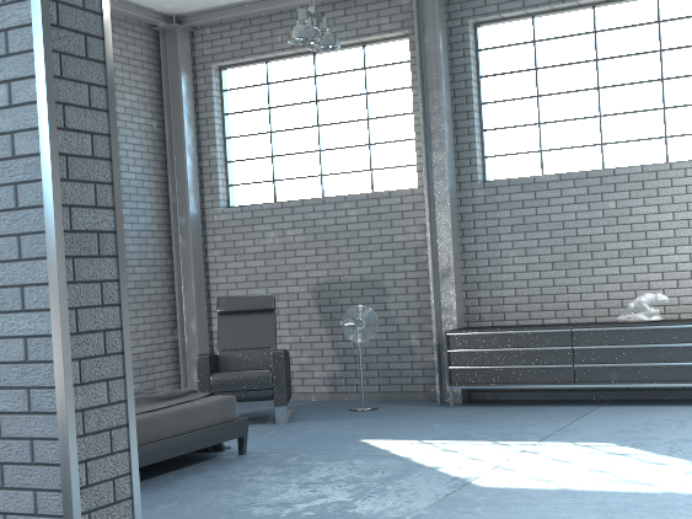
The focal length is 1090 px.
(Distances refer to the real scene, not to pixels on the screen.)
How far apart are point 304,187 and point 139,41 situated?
2231 mm

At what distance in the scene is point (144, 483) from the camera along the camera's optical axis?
670 cm

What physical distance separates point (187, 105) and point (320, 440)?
14.8 ft

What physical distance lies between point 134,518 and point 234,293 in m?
8.06

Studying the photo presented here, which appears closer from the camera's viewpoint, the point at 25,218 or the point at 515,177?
the point at 25,218

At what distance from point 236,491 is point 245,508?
51 cm

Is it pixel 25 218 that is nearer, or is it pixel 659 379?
pixel 25 218

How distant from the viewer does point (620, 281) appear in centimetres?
956

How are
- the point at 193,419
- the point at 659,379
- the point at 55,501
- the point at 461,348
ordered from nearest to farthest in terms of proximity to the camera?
1. the point at 55,501
2. the point at 193,419
3. the point at 659,379
4. the point at 461,348

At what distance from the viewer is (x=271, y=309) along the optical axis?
9911mm

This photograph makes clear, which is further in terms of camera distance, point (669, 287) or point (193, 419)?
point (669, 287)

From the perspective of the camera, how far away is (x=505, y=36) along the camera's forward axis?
10182mm

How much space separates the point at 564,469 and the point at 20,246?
4222 mm

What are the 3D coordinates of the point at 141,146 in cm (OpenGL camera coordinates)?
(-206, 113, -1098)

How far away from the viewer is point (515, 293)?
9.95 m

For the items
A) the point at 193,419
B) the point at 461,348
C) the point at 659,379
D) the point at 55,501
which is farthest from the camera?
the point at 461,348

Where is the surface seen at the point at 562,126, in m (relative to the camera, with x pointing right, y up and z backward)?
(1.95, 1.20, -9.96)

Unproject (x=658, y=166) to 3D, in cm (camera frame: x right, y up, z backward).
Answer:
(266, 79, -941)

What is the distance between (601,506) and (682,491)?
526 mm

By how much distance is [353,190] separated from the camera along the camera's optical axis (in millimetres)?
10861

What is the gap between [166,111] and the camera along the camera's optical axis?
11216 millimetres

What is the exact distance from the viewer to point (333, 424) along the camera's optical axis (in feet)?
29.4

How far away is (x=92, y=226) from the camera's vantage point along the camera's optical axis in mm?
3131
